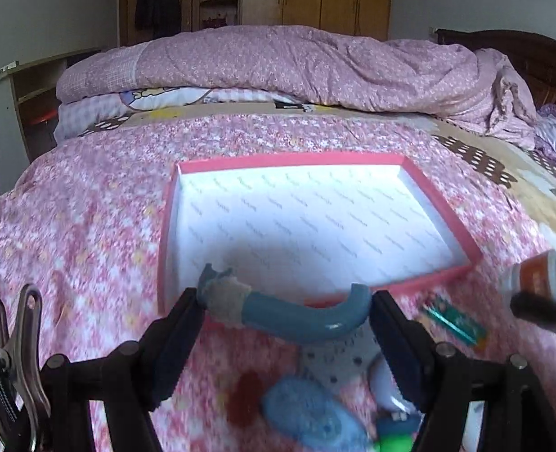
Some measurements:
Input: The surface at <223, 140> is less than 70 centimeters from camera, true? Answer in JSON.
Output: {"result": true}
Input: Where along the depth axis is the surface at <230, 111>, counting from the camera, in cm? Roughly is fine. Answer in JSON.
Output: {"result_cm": 64}
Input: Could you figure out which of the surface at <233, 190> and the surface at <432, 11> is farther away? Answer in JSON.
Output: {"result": "surface at <432, 11>"}
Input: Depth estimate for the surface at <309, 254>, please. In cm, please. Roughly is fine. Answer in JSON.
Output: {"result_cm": 24}
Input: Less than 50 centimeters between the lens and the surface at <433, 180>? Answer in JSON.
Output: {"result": true}
